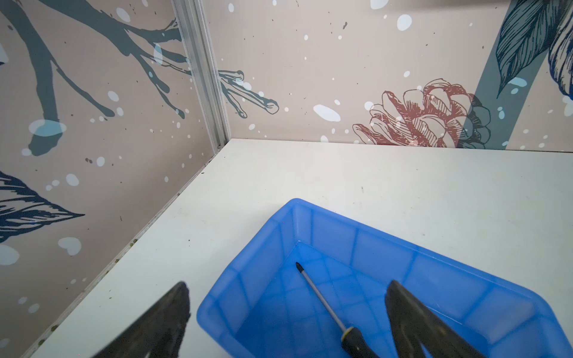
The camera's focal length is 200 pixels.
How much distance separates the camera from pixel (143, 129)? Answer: 13.4 in
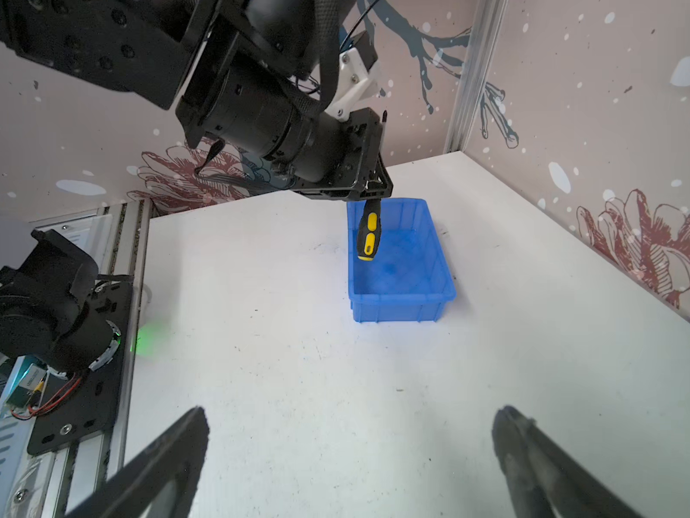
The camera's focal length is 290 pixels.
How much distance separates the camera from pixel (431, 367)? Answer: 13.9 in
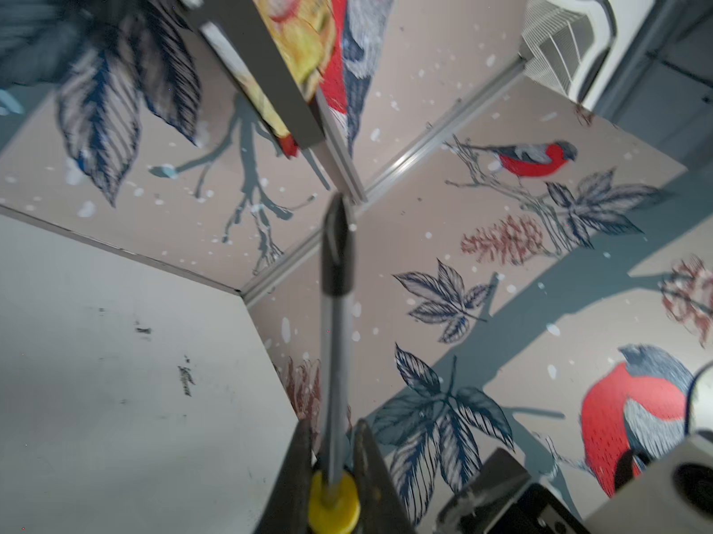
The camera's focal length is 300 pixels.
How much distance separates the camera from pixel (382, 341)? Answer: 28.7 in
